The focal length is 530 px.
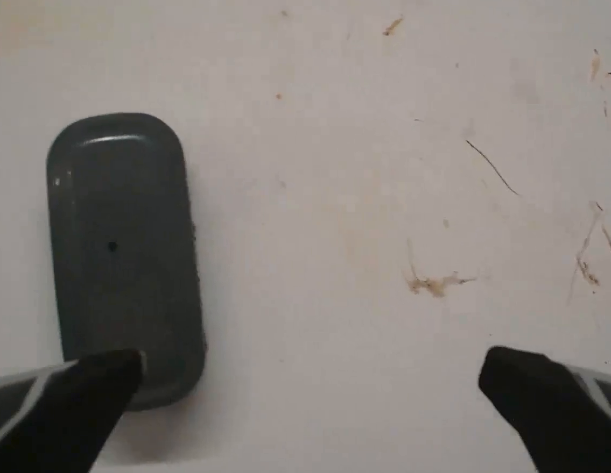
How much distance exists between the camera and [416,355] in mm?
260

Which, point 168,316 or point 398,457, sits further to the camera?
point 398,457

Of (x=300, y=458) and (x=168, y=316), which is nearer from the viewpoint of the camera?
(x=168, y=316)

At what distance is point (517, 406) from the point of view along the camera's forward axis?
96 mm

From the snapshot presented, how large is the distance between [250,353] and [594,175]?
0.677 feet

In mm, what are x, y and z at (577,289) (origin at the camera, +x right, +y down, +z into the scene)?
(145, 29, 268)

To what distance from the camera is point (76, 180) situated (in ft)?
0.740

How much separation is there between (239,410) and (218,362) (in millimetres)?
25

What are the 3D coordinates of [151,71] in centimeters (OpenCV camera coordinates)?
(-7.7, -8.2, 25.7)

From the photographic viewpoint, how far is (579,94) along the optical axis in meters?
0.275

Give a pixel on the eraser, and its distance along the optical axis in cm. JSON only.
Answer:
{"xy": [124, 254], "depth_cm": 22.6}

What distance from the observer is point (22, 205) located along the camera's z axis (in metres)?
0.245

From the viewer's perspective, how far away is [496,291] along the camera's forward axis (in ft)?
0.869

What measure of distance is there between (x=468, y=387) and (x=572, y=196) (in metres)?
0.116

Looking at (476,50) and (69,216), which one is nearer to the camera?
(69,216)

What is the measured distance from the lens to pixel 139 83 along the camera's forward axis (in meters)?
0.256

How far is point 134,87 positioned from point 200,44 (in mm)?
40

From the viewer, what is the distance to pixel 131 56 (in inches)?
10.09
